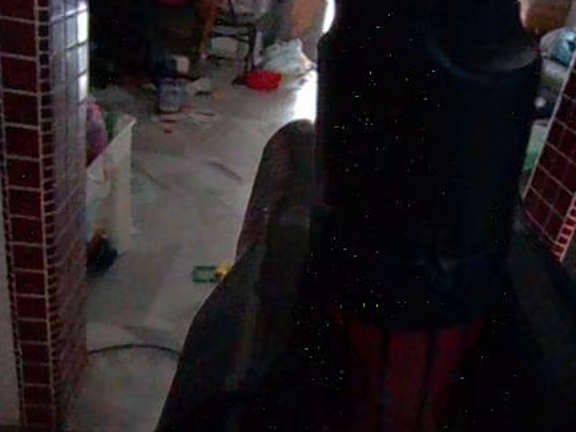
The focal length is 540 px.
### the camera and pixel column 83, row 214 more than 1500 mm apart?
No

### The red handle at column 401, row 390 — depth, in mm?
Roughly 66 mm

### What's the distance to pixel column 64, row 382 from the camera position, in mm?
Roughly 1059 mm

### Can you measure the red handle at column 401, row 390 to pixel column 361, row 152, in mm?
Roughly 30 mm

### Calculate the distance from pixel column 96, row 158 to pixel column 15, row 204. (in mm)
Roughly 335 mm

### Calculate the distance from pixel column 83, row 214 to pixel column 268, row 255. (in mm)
Roughly 1024 mm

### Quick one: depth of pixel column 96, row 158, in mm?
Roughly 1176 mm

